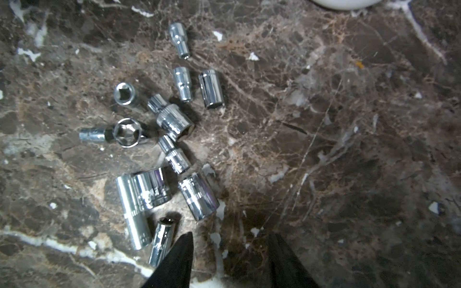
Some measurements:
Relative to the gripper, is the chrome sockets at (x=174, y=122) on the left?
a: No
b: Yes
b: Yes
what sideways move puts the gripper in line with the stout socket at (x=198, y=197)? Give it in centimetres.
1.8 centimeters to the left.
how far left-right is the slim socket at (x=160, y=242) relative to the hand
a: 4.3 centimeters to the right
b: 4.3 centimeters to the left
b: 4.3 centimeters to the left
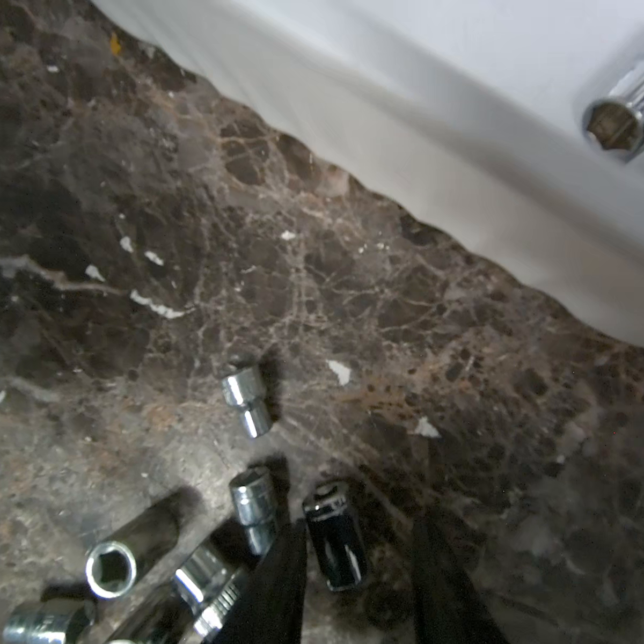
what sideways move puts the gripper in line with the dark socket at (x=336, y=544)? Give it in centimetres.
0.5 centimeters to the left.
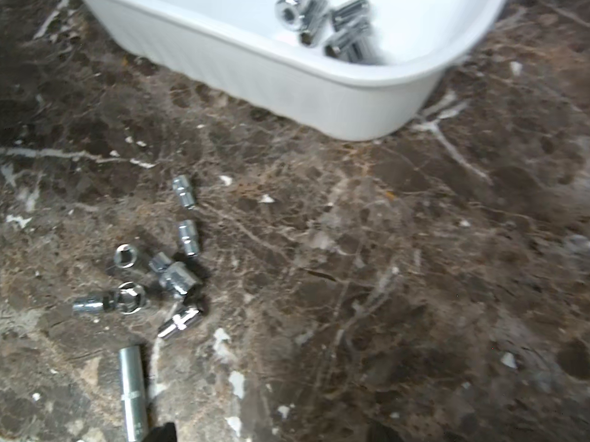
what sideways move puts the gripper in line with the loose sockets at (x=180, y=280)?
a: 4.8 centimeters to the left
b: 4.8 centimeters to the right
a: 4.8 centimeters to the left
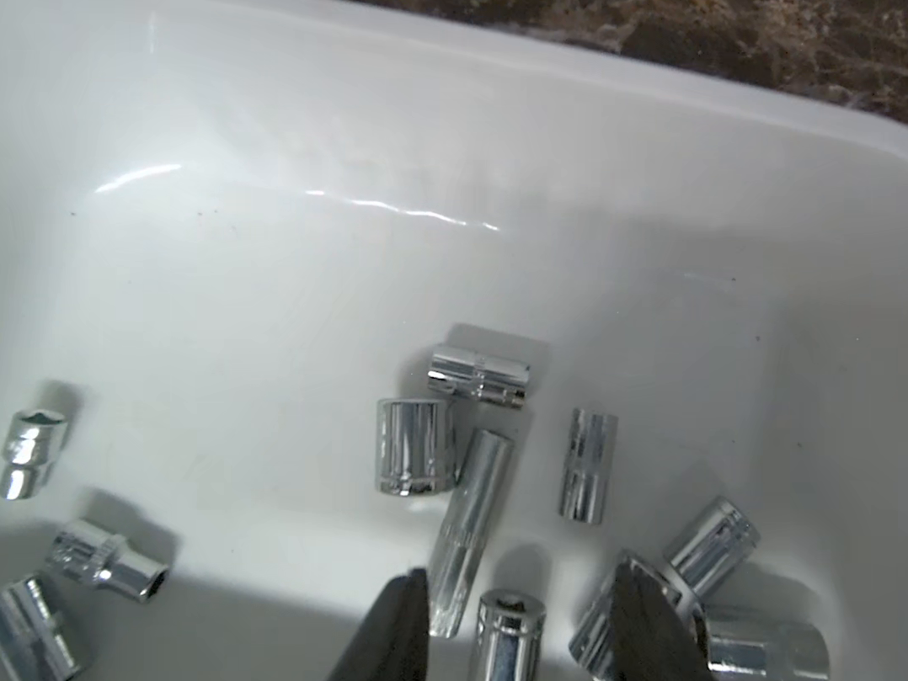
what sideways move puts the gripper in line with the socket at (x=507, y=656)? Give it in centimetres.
0.2 centimeters to the left.
